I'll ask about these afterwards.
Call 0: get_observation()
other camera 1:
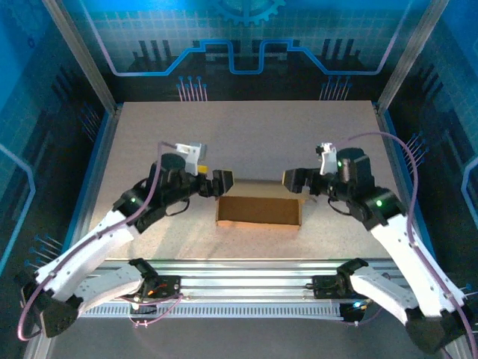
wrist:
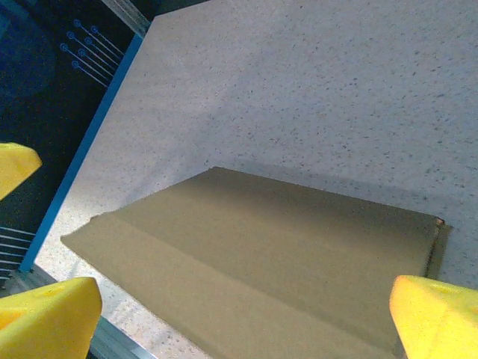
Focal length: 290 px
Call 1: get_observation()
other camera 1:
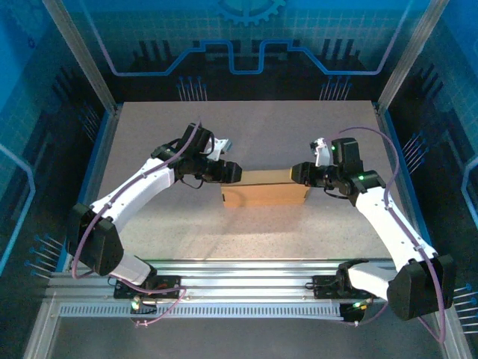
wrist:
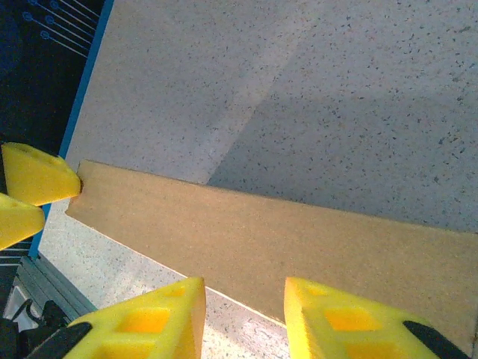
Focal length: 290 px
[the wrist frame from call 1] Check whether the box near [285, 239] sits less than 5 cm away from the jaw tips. yep
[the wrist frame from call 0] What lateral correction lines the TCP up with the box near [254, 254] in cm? 0.9 cm right
